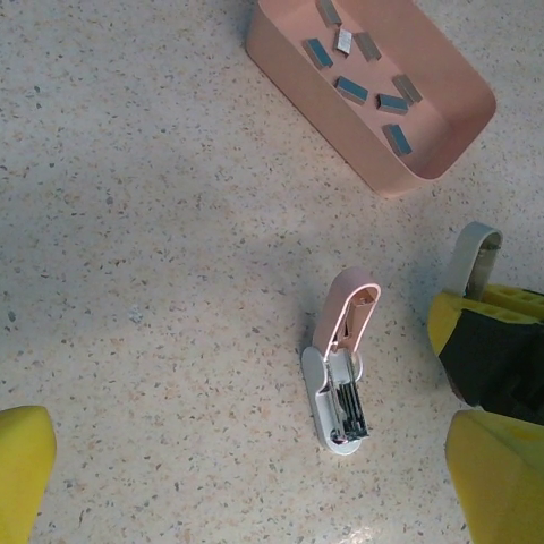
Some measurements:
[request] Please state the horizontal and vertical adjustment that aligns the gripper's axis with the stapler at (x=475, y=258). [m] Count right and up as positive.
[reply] 0.136, -0.041
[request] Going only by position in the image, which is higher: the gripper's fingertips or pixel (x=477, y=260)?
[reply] pixel (x=477, y=260)
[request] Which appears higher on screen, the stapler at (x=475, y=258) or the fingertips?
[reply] the stapler at (x=475, y=258)
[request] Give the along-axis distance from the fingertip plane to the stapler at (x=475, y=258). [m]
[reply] 0.175
